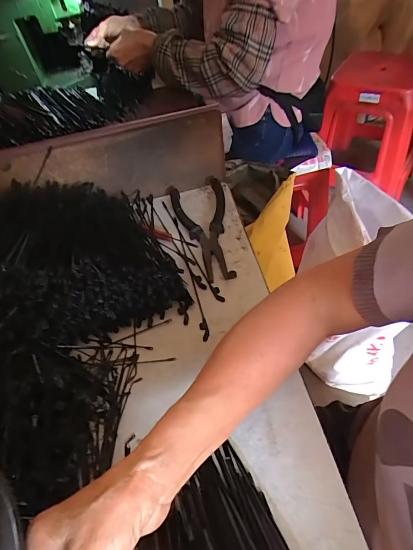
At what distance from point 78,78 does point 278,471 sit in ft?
2.96

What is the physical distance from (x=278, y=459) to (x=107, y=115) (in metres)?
0.69

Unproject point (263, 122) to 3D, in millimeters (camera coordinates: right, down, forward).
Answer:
(137, -368, 855)

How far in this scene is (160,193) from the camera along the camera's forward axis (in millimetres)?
554

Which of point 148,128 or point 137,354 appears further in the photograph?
point 148,128

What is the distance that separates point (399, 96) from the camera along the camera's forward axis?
118.0 centimetres

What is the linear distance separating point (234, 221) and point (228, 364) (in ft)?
0.87

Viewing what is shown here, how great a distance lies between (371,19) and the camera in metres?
1.53

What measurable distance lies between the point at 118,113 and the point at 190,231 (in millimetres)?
419

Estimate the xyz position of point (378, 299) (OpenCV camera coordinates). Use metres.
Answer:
(0.130, 0.018, 0.268)

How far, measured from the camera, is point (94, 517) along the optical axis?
0.675ft

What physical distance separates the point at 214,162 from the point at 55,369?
0.36m

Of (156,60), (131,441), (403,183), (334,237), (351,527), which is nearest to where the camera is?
(351,527)

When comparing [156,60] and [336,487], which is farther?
[156,60]

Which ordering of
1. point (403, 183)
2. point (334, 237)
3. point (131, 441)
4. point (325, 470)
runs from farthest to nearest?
point (403, 183), point (334, 237), point (131, 441), point (325, 470)

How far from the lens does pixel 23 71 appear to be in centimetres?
79.5

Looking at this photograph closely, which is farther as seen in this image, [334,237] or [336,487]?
[334,237]

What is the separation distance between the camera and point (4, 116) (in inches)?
26.38

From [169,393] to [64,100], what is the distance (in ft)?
2.23

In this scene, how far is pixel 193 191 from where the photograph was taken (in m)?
0.55

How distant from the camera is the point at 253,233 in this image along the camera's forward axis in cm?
65.3

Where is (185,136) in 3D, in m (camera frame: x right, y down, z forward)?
(-0.029, -0.193, 0.493)

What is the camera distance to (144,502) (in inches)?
8.62
